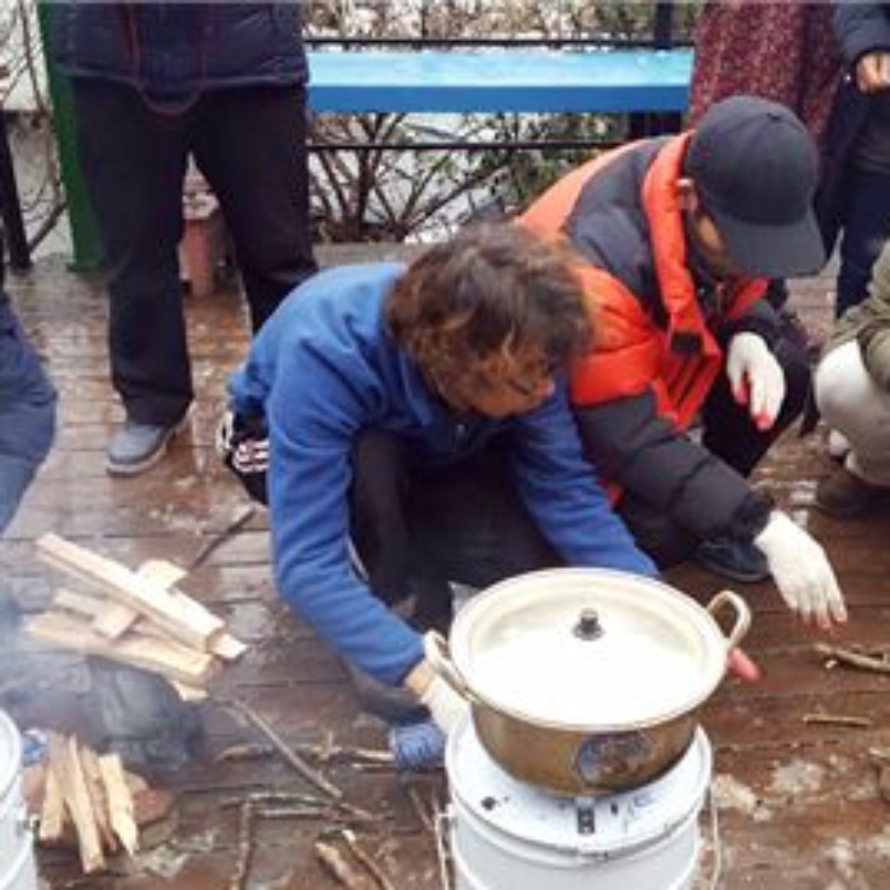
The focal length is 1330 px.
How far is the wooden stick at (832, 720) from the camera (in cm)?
317.6
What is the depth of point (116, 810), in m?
2.66
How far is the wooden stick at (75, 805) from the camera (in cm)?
263.9
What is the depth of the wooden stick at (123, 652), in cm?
266.0
